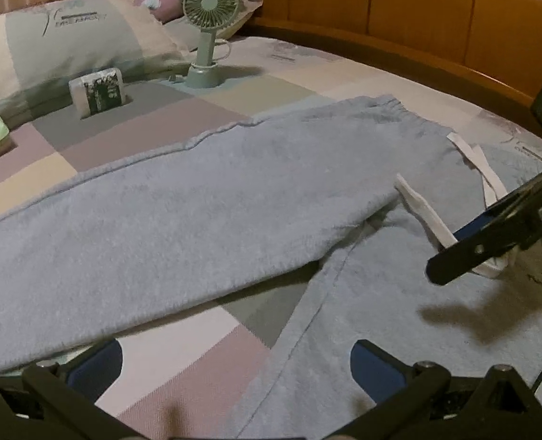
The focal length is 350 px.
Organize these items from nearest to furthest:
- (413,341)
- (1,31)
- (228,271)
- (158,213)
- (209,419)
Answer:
(209,419) → (413,341) → (228,271) → (158,213) → (1,31)

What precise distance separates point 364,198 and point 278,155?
5.22 inches

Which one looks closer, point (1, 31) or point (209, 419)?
point (209, 419)

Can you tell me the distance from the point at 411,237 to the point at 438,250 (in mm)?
28

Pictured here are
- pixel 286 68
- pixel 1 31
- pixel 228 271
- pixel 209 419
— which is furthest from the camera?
pixel 286 68

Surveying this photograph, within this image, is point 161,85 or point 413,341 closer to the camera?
point 413,341

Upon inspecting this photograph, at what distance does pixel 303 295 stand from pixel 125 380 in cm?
13.1

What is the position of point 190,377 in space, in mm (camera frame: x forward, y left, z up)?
(193, 47, -94)

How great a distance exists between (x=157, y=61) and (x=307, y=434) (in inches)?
25.59

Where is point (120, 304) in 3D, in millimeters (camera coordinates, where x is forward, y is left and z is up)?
(232, 108, -60)

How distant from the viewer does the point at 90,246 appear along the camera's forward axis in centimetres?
27.6

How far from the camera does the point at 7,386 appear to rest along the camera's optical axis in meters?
0.066

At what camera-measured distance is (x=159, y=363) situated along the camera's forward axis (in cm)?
19.9

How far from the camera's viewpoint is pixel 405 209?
0.311 metres

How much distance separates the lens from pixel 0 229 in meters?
0.287

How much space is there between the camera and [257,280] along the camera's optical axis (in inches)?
9.45

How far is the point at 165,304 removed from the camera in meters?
0.233

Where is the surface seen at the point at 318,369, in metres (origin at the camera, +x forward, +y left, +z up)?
(0.194, -0.029, -0.087)

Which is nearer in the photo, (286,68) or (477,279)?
(477,279)

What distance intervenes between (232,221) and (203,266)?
0.186 ft

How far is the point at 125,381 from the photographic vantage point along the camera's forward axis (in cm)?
18.6

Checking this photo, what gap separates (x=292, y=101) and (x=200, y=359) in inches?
17.49

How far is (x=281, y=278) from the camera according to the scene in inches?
10.06
